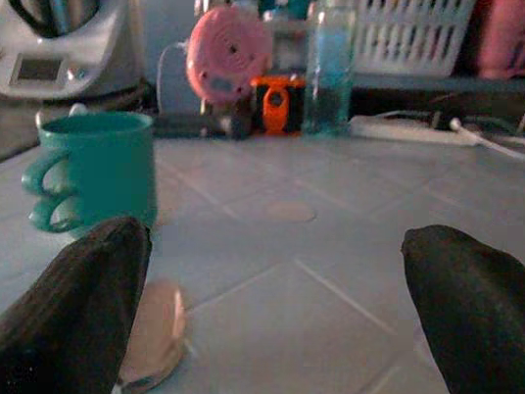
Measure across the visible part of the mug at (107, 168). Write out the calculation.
Actual size ≈ 8.6 cm
Endpoints: (24, 173), (155, 166)
Size in pixels = √((155 − 24)² + (173 − 166)²) = 131 px
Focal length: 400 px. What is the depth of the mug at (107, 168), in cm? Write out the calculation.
Depth = focal length × actual size / size in pixels = 400 × 8.6 / 131 = 26.3 cm
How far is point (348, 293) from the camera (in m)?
0.255
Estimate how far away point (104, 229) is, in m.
0.085
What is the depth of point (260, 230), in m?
0.330
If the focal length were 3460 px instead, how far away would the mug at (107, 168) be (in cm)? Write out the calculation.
Depth = focal length × actual size / size in pixels = 3460 × 8.6 / 131 = 227.1 cm
